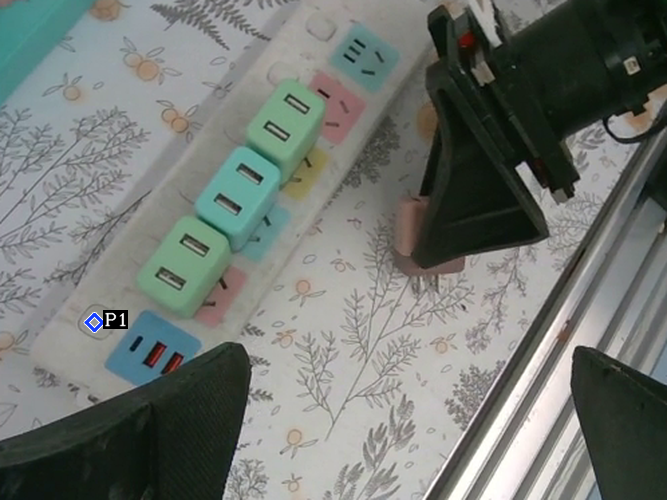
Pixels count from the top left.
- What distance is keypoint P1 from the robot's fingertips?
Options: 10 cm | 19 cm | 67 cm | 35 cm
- 19 cm
